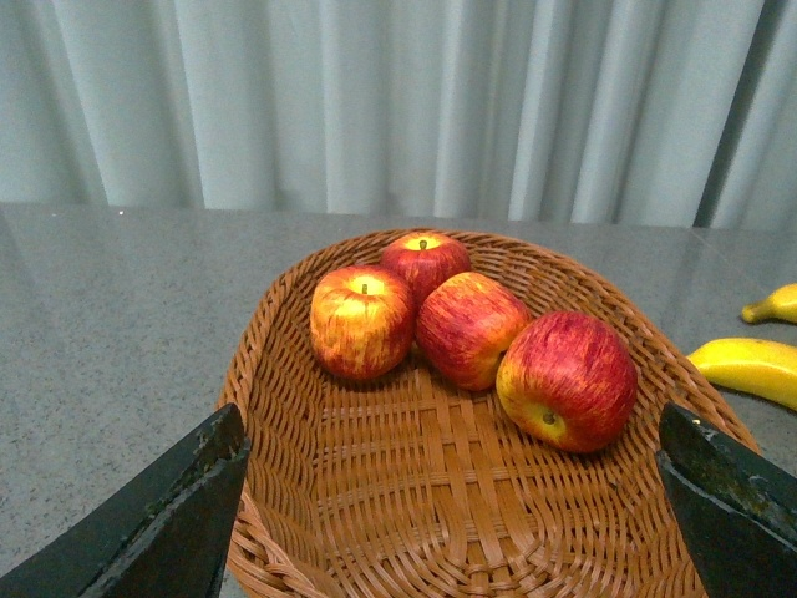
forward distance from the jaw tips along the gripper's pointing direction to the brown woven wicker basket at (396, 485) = 97 mm
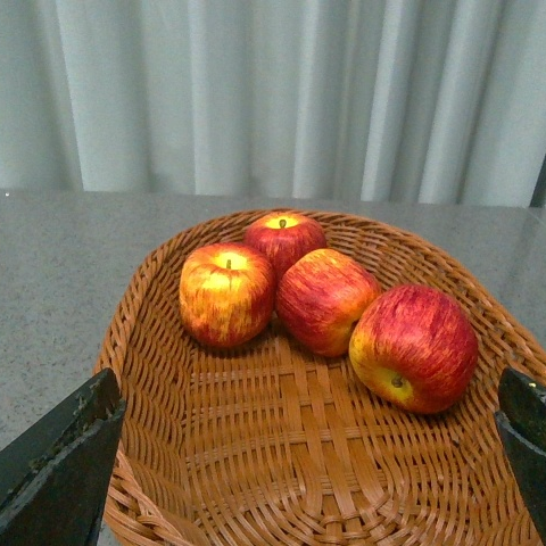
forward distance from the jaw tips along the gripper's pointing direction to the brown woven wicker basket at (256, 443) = 98 mm
